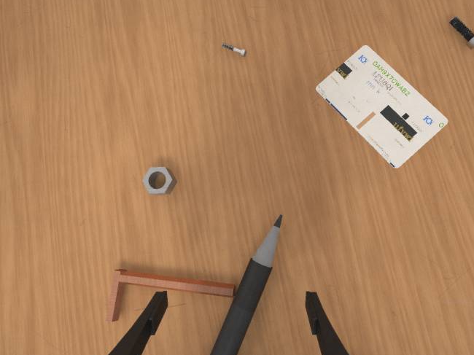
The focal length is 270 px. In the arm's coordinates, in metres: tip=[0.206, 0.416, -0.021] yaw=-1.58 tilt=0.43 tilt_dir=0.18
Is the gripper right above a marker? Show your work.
Marker: pixel (241, 313)
Going straight down, the gripper lands at: (241, 289)
Offset right in the image ≈ -0.001 m
Offset up in the image ≈ -0.013 m
Image right, in the arm's axes = (cos(yaw), sin(yaw)) = (cos(-1.58), sin(-1.58)) = (-0.009, -1.000)
Image up, in the arm's axes = (-sin(yaw), cos(yaw)) = (1.000, -0.009)
Move = offset right * image right + offset up * image up = -0.001 * (-0.009, -1.000) + (-0.013) * (1.000, -0.009) = (-0.013, 0.001) m
Target = tip + move = (0.206, 0.416) + (-0.013, 0.001) = (0.193, 0.417) m
Distance to move = sqrt((-0.013)^2 + 0.001^2) = 0.013 m
Lined up (within 0.02 m)? 0.013 < 0.02, so yes
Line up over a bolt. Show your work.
Bolt: pixel (235, 49)
Going straight down, the gripper lands at: (241, 289)
Offset right in the image ≈ -0.010 m
Offset up in the image ≈ 0.179 m
Image right, in the arm's axes = (cos(yaw), sin(yaw)) = (cos(-1.58), sin(-1.58)) = (-0.009, -1.000)
Image up, in the arm's axes = (-sin(yaw), cos(yaw)) = (1.000, -0.009)
Move = offset right * image right + offset up * image up = -0.010 * (-0.009, -1.000) + 0.179 * (1.000, -0.009) = (0.179, 0.008) m
Target = tip + move = (0.206, 0.416) + (0.179, 0.008) = (0.385, 0.424) m
Distance to move = sqrt(0.179^2 + 0.008^2) = 0.179 m
Lined up before the move (within 0.02 m)? 0.179 >= 0.02, so no
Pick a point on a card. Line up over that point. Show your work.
Card: pixel (381, 106)
Going straight down, the gripper lands at: (241, 289)
Offset right in the image ≈ 0.101 m
Offset up in the image ≈ 0.131 m
Image right, in the arm's axes = (cos(yaw), sin(yaw)) = (cos(-1.58), sin(-1.58)) = (-0.009, -1.000)
Image up, in the arm's axes = (-sin(yaw), cos(yaw)) = (1.000, -0.009)
Move = offset right * image right + offset up * image up = 0.101 * (-0.009, -1.000) + 0.131 * (1.000, -0.009) = (0.130, -0.102) m
Target = tip + move = (0.206, 0.416) + (0.130, -0.102) = (0.336, 0.314) m
Distance to move = sqrt(0.130^2 + (-0.102)^2) = 0.165 m
Lined up before the move (within 0.02 m)? 0.165 >= 0.02, so no
